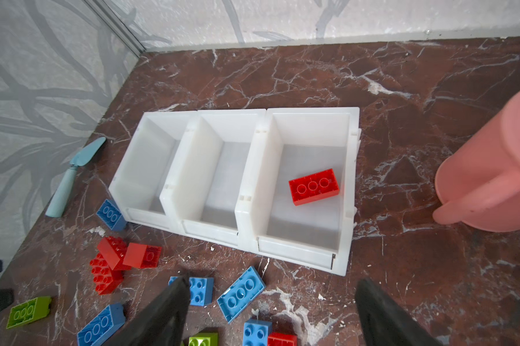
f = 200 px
[request] Based on the photo, which is farther from the gripper's fingertips: the blue lego at (108,213) or the red lego at (316,186)?
[reply] The blue lego
[request] In the camera image, which side of the blue brick at (249,285) is the gripper on: left or right?
[reply] Right
[request] In the image, to move the blue brick at (249,285) to the red lego at (316,186), is the direction down or up?
[reply] Up
[request] Would advancing the gripper 2.9 inches along its pointing direction carry the fingertips beyond the point level with the blue brick at (249,285)? Return a boolean.
[reply] False
